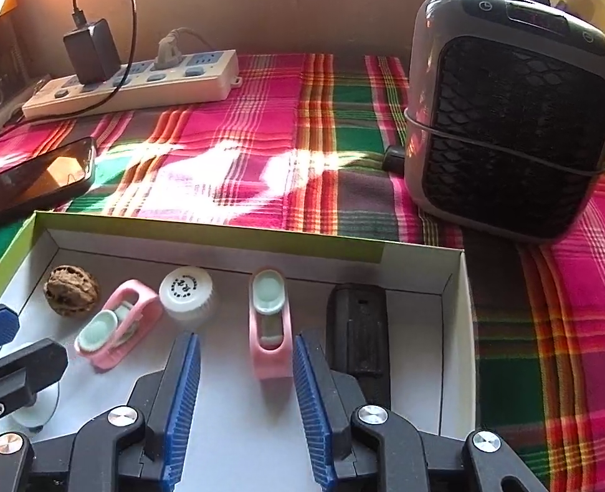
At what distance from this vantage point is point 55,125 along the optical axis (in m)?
0.344

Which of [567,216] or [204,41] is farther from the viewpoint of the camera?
[204,41]

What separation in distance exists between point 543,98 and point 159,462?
197mm

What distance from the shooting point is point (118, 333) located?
159mm

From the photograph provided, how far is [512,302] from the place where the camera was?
7.35 inches

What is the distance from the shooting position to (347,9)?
0.388 metres

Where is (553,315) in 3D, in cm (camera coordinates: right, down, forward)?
(14.1, 3.7, 17.7)

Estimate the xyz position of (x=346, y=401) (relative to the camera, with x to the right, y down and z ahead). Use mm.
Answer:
(12, 38, 89)

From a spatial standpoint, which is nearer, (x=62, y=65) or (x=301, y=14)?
(x=301, y=14)

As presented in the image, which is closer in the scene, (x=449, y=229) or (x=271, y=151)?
(x=449, y=229)

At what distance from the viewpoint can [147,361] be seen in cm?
16.8

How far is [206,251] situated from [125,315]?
0.052 m

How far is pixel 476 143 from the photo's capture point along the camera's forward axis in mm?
172

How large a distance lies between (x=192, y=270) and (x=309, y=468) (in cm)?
10.7

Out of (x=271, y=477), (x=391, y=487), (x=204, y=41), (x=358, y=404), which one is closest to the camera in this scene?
(x=391, y=487)

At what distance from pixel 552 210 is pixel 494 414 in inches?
4.31

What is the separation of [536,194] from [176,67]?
0.337 metres

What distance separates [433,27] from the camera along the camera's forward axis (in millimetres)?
151

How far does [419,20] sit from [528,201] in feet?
0.355

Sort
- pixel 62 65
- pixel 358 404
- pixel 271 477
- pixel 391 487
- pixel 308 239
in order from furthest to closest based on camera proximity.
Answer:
pixel 62 65, pixel 308 239, pixel 271 477, pixel 358 404, pixel 391 487

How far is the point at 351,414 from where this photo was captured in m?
0.084

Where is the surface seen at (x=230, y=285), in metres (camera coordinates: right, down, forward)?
(-0.037, 0.021, 0.194)

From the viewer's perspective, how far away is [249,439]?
0.146 m
